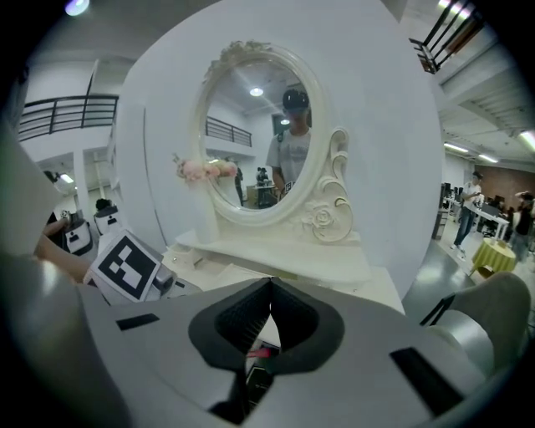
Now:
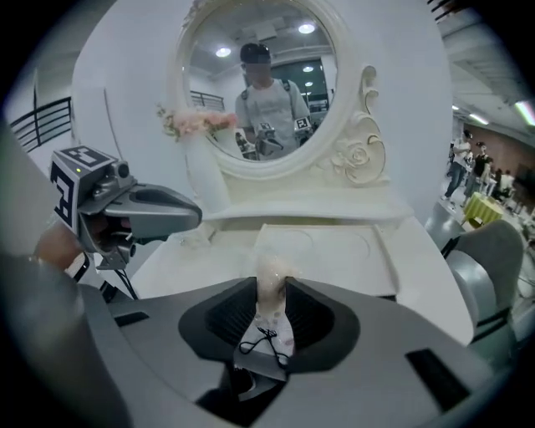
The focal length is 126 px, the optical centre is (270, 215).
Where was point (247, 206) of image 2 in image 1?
[227, 245]
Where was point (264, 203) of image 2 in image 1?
[241, 245]
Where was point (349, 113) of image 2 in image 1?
[317, 177]
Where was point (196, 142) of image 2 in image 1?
[198, 188]
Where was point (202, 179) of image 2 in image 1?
[198, 216]
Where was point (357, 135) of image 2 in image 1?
[324, 198]
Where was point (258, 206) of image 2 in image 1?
[235, 247]
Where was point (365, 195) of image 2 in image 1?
[329, 253]
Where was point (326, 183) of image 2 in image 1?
[296, 237]
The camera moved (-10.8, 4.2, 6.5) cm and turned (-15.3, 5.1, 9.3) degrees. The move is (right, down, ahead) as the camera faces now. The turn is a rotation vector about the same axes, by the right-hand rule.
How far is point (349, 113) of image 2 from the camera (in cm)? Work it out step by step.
In image 1: (317, 177)
Lens distortion: too large to triangulate
Depth by eye ≈ 21.4 cm
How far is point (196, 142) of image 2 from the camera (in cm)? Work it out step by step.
In image 1: (198, 188)
Lens distortion: too large to triangulate
Depth by eye ≈ 27.6 cm
